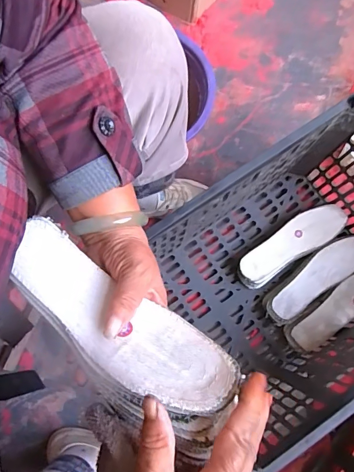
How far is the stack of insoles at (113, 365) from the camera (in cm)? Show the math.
Edges: (12, 266), (224, 421)
Real size ≈ 21.5 cm
Apparent size = √((224 - 12)² + (421 - 266)²) = 263 px
Focal length ≈ 380 px
Distance from the camera = focal length × real size / apparent size = 380 × 21.5 / 263 = 31.1 cm
